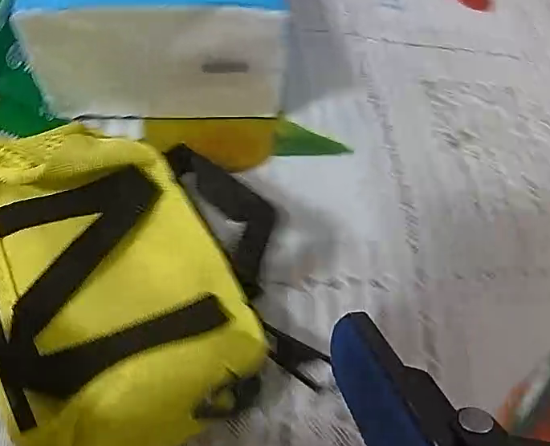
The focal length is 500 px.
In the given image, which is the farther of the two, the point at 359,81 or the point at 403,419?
the point at 359,81

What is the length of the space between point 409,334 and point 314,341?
0.104 feet

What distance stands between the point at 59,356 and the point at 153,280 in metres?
0.03

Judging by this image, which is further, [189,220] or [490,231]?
[490,231]

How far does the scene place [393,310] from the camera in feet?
0.51

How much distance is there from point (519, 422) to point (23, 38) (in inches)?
8.12

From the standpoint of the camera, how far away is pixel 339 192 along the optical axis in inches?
6.88

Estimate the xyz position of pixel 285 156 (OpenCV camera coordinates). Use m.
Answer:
(0.004, -0.024, 0.179)

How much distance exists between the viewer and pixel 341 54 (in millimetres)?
212

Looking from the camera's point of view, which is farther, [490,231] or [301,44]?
[301,44]

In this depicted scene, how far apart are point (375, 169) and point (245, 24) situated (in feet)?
0.24

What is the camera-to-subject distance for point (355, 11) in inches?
9.00

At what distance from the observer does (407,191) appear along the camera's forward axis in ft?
0.59

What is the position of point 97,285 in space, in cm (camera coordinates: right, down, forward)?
(-4.6, 1.7, 12.3)

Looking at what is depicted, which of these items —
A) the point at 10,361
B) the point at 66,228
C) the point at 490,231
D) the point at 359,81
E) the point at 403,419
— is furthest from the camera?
the point at 359,81

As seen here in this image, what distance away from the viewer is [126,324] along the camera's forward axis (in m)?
0.12

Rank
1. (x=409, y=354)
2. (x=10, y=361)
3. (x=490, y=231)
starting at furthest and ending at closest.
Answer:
1. (x=490, y=231)
2. (x=409, y=354)
3. (x=10, y=361)

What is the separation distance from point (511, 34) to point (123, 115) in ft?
0.71

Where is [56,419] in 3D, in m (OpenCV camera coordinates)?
(-0.049, 0.049, 0.104)

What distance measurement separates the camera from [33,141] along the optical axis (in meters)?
0.13

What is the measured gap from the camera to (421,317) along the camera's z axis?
0.16 m

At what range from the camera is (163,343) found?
0.12m

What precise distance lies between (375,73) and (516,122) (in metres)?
0.07
